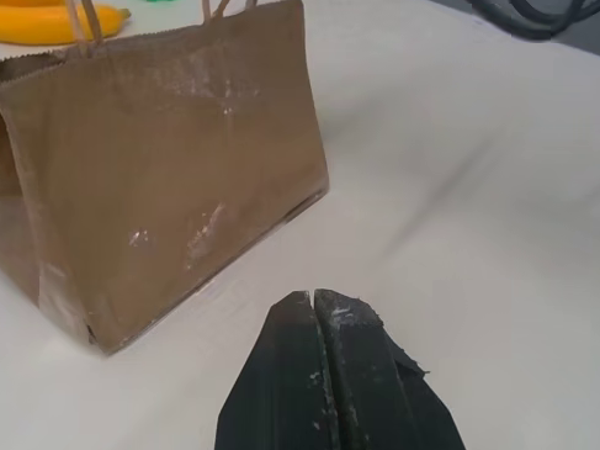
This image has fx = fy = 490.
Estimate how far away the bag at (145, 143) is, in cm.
25.7
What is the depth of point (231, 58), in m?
0.27
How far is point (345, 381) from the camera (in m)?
0.07
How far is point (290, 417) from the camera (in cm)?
6.1
